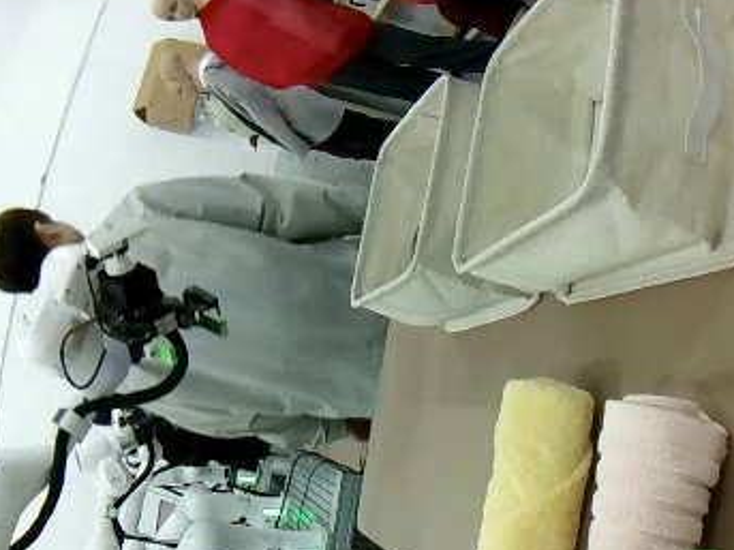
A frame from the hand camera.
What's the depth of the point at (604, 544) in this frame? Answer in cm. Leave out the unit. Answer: 42.9
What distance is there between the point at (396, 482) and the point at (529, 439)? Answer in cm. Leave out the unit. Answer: 54.1
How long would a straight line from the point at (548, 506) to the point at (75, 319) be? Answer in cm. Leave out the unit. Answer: 69.1
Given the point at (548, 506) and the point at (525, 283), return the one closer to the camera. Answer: point at (548, 506)
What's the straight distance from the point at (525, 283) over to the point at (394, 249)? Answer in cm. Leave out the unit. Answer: 36.7
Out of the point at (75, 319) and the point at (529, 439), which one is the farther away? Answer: point at (75, 319)
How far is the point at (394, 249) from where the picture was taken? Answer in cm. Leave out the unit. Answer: 101.3
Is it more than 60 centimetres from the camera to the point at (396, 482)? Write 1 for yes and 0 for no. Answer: 1
